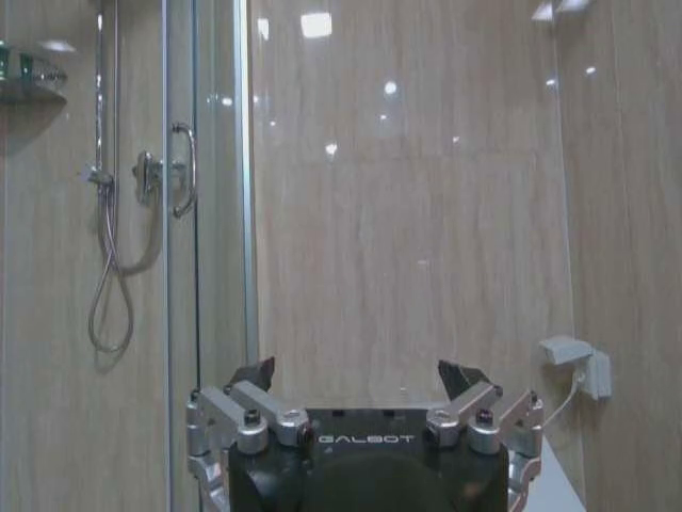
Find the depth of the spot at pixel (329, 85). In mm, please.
1208mm

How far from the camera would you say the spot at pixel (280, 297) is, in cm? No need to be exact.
116cm

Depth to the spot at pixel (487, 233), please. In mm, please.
1165mm

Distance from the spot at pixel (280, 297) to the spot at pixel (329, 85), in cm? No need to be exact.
57cm

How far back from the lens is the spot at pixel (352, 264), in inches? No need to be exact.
46in

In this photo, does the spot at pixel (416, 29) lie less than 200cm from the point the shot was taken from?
yes

